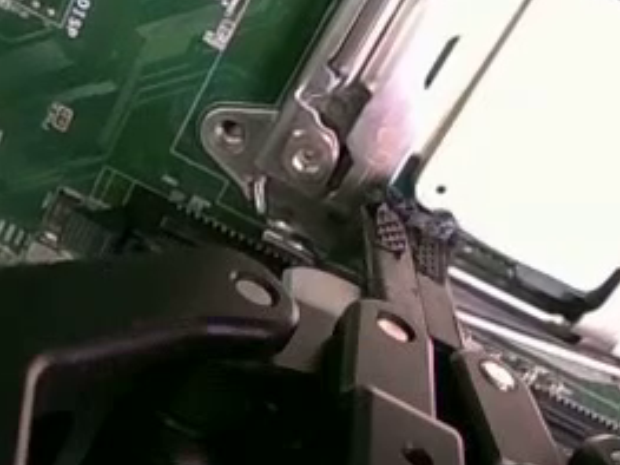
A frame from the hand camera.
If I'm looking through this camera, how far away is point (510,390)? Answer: around 12.2 centimetres
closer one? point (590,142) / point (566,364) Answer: point (590,142)
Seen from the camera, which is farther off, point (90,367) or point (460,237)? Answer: point (460,237)
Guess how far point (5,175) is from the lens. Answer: around 16.0 centimetres
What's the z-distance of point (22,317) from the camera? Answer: around 9.0 centimetres
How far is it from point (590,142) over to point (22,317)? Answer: around 9.3 centimetres
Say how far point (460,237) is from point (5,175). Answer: around 7.7 centimetres
